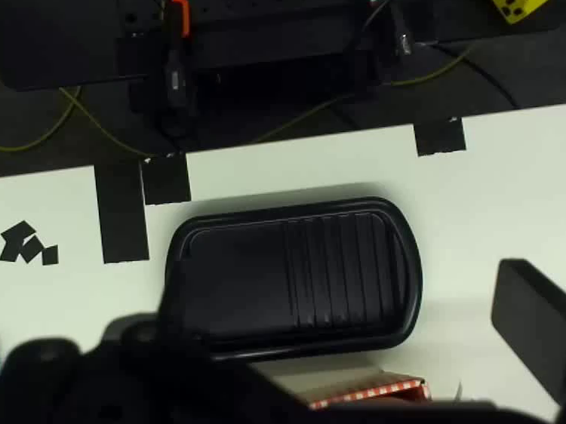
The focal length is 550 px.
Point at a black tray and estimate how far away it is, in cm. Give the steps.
Location: (299, 287)
Opposite edges: (283, 207), (297, 356)
Span in pixels = √((297 − 283)² + (356 − 207)²) = 150 px
True span ≈ 15.1 cm
Distance from the camera = focal length × true span ÷ span in pixels = 550 × 15.1 ÷ 150 = 55.4 cm
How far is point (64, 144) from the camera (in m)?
1.414
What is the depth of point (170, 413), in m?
0.099
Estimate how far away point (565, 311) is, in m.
0.126
